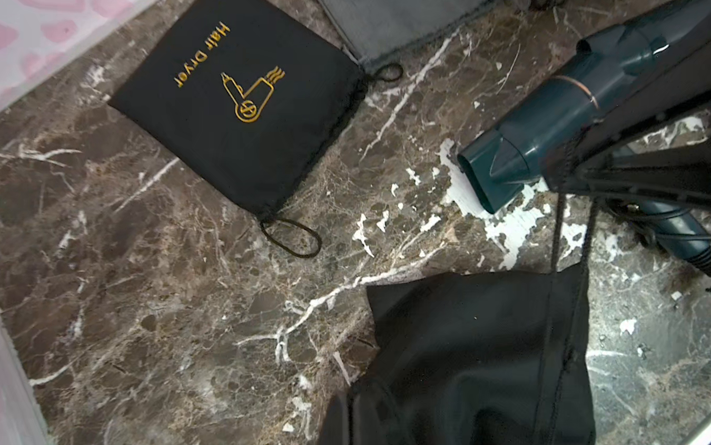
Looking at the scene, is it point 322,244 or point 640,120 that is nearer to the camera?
point 640,120

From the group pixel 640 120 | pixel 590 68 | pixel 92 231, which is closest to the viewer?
pixel 640 120

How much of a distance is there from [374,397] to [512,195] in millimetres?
214

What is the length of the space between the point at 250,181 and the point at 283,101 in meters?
0.095

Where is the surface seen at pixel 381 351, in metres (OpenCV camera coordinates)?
(0.022, 0.109, 0.325)

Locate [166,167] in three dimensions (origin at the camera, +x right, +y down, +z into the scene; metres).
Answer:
(-0.216, -0.058, 0.398)

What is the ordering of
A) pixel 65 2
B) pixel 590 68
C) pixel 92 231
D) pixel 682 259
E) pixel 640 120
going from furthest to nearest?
1. pixel 65 2
2. pixel 92 231
3. pixel 682 259
4. pixel 590 68
5. pixel 640 120

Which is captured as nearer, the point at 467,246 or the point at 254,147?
the point at 467,246

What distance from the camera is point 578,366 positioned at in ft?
1.016

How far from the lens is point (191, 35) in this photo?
0.411 meters

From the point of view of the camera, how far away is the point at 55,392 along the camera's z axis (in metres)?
0.356

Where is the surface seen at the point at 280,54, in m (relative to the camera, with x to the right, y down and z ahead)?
(-0.087, -0.183, 0.405)

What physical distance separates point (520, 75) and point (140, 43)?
0.460 meters

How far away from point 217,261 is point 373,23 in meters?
0.302

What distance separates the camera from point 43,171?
40.7 centimetres

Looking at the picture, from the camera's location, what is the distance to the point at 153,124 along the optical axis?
395 millimetres

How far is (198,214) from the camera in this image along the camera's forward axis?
38.4 cm

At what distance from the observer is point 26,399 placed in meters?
0.360

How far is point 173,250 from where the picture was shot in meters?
0.378

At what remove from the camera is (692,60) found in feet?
0.401

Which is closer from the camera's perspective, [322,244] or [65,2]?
[322,244]

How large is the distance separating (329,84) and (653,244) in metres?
0.348

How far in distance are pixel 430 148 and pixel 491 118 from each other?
0.074 metres
